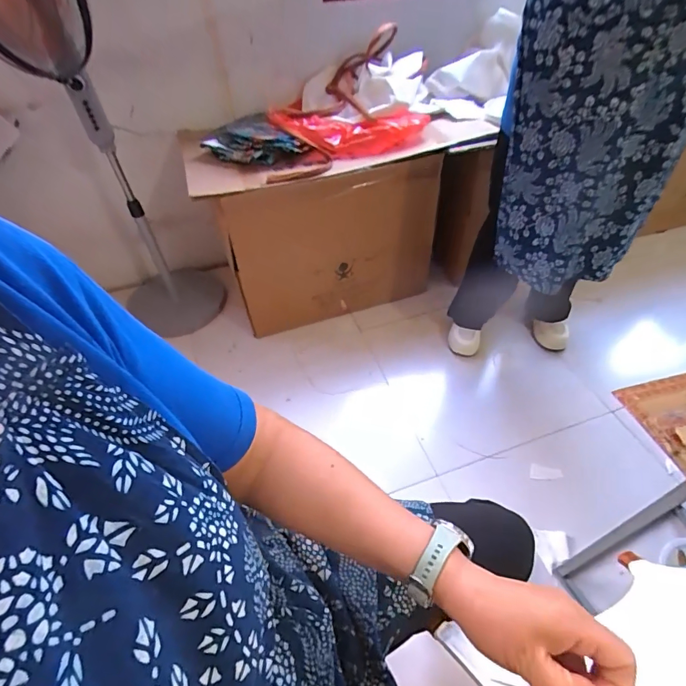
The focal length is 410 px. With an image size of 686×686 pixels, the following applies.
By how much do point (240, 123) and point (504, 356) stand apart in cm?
121.4

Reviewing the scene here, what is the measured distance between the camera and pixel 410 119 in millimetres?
1342

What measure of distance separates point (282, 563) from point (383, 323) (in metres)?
1.16

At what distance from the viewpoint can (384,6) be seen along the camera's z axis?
5.880 ft

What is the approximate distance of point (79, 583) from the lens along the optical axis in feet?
0.60

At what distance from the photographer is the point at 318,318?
153.4 centimetres

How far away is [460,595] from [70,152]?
63.89 inches

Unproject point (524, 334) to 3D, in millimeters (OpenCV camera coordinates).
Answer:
(665, -32, 1495)

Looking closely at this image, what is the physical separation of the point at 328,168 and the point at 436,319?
2.223 ft

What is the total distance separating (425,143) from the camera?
132.6cm

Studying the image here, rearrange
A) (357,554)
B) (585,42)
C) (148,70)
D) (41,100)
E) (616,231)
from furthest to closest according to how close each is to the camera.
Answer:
1. (148,70)
2. (41,100)
3. (616,231)
4. (585,42)
5. (357,554)

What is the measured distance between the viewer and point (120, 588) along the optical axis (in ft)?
0.64

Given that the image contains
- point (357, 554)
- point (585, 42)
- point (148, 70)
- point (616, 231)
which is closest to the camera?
point (357, 554)

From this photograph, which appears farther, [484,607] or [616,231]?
[616,231]

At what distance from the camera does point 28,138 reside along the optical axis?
1313 millimetres

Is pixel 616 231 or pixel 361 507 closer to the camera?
pixel 361 507

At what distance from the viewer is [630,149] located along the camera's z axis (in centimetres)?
92.6

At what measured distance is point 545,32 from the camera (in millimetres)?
919

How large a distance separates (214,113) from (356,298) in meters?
0.81

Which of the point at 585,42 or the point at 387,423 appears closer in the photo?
the point at 585,42

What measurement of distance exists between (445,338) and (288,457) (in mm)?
1211

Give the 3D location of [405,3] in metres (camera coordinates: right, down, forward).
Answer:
(0.273, -1.475, 1.776)

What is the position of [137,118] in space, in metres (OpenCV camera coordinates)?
(-0.724, -0.789, 1.438)
